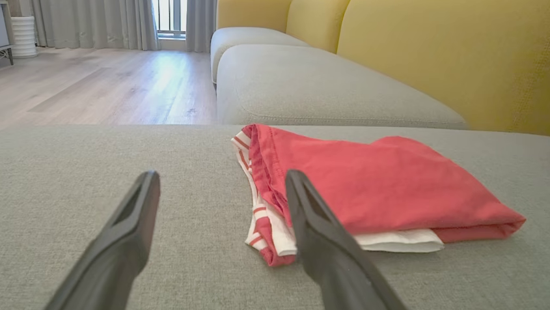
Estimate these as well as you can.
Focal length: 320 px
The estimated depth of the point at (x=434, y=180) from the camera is 30 cm.
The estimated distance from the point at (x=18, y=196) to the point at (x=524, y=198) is 50 cm.
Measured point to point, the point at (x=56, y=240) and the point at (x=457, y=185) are 33 cm apart.
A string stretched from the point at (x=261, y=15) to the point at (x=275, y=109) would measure 228 cm.
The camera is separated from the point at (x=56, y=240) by 22 cm.
